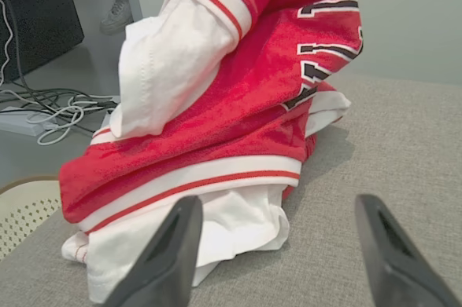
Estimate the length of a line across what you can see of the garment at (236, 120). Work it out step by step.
Real span ~ 12.1 cm
Endpoints: (120, 65), (308, 155)
Span in the image = sqrt((308 - 120)**2 + (155 - 65)**2) = 208 px
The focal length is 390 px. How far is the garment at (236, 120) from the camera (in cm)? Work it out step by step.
Depth = focal length * real span / span in the image = 390 * 12.1 / 208 = 22.7 cm
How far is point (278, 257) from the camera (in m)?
0.23
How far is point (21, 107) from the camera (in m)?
1.27
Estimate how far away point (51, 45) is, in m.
1.54
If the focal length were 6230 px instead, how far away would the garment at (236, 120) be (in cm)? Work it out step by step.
Depth = focal length * real span / span in the image = 6230 * 12.1 / 208 = 362.4 cm
